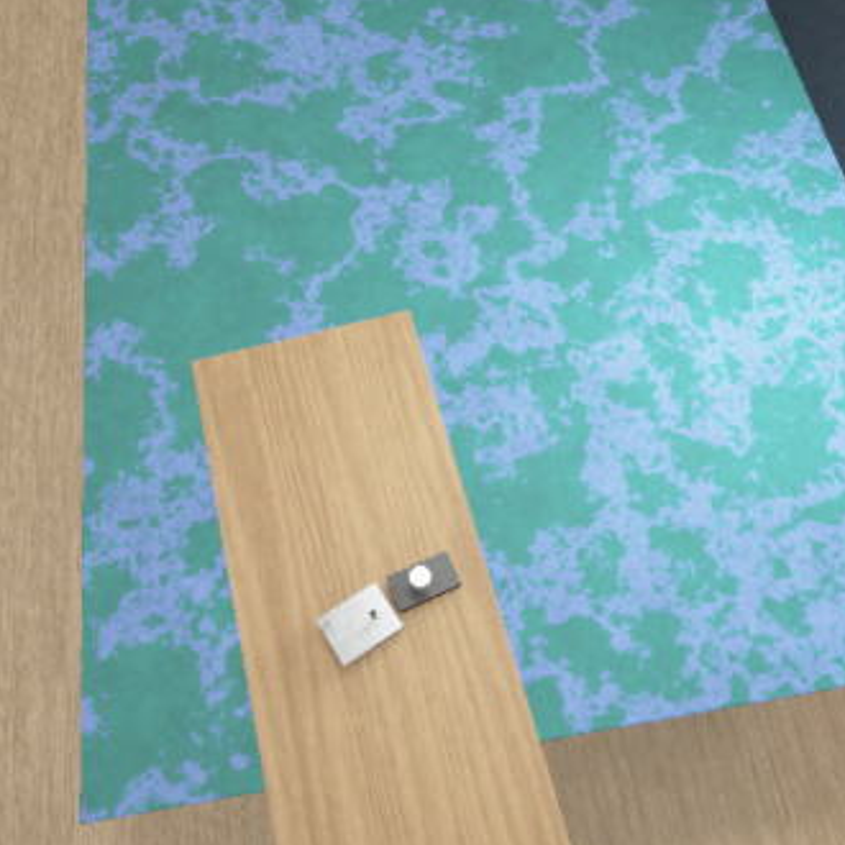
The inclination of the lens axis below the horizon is 66 degrees.
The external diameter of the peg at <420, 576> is 0.019m.
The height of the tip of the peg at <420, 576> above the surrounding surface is 0.031m.
